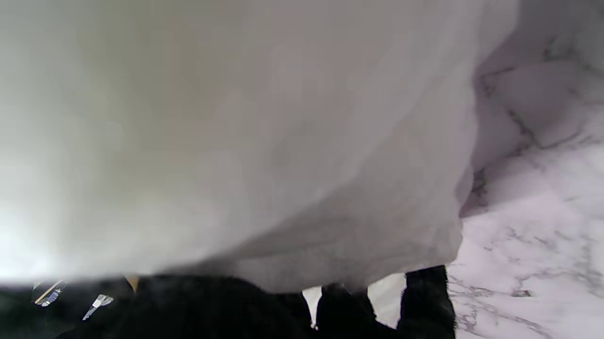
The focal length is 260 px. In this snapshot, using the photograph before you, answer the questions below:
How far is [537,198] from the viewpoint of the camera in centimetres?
13.1

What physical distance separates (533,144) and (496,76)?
38 mm

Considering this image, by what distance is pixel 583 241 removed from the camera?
0.136m

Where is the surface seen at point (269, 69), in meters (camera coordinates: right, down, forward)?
(-0.008, -0.035, 0.082)

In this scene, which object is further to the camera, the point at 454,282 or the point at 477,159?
the point at 454,282

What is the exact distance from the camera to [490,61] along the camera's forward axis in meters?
0.099

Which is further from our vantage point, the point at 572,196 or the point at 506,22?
the point at 572,196

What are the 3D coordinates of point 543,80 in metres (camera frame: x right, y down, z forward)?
(0.096, -0.039, 0.099)

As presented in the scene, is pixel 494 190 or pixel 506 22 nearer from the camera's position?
pixel 506 22

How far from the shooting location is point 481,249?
0.558 ft

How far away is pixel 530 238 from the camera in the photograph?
149 millimetres

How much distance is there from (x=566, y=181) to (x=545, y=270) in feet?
0.245

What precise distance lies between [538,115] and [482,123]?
0.020m

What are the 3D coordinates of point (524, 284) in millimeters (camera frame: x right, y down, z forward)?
(157, 72, 175)

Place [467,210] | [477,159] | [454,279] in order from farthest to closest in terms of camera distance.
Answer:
1. [454,279]
2. [467,210]
3. [477,159]

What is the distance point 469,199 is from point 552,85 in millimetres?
69

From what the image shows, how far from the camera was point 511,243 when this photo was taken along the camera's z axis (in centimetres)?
15.7

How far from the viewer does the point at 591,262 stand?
0.143 m

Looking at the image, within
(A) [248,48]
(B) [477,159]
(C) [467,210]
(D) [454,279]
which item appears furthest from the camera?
(D) [454,279]

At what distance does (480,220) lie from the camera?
0.155 metres

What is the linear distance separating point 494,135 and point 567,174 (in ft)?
0.125

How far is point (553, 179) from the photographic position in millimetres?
122

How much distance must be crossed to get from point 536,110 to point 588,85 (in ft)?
0.054
